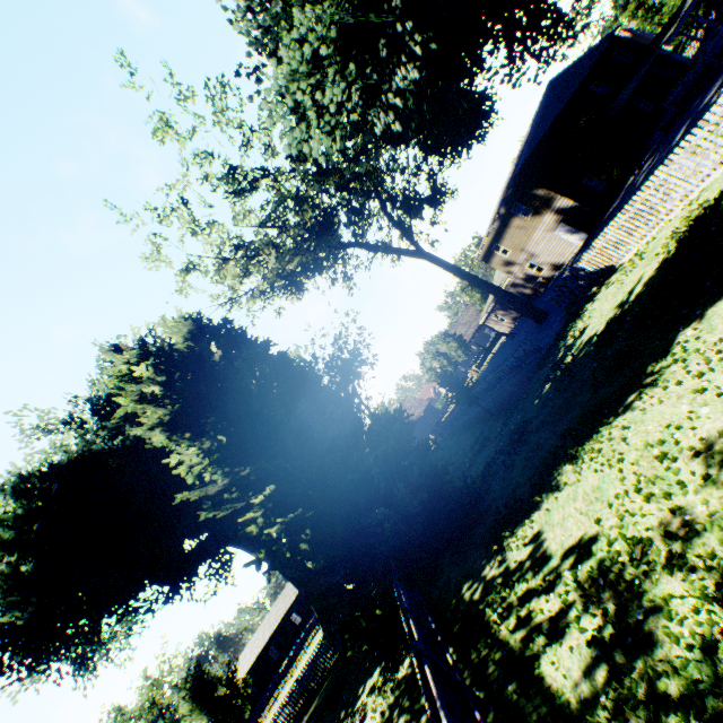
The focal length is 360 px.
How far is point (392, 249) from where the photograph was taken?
26172mm

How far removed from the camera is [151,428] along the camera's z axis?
13.8 meters

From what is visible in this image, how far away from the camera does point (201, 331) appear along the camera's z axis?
3019 cm

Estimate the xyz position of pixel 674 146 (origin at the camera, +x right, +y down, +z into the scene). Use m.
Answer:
(15.16, -10.41, 17.48)

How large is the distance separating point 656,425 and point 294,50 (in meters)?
16.4

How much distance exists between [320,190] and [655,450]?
2070 cm

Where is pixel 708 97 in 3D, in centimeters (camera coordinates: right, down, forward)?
(1622, -1231, 1688)

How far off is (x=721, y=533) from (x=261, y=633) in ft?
216

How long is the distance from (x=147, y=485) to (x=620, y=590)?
3080cm

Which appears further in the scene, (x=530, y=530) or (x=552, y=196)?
(x=552, y=196)

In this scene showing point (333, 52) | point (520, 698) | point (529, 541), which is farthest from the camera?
point (333, 52)

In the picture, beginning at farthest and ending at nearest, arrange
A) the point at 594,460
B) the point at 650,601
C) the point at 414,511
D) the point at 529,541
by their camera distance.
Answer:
the point at 414,511 > the point at 529,541 > the point at 594,460 > the point at 650,601

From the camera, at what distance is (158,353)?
44.1ft

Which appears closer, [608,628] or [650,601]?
[650,601]

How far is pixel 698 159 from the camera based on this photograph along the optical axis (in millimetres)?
10016

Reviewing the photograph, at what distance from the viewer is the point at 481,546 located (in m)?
9.89

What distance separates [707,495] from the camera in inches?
166

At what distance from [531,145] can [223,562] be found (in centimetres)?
4068

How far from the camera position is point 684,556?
4.03m

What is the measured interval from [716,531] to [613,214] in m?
24.5

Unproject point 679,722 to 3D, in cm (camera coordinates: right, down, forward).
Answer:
(271, 307, 308)

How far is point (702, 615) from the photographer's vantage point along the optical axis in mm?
3479

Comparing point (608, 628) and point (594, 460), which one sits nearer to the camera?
point (608, 628)
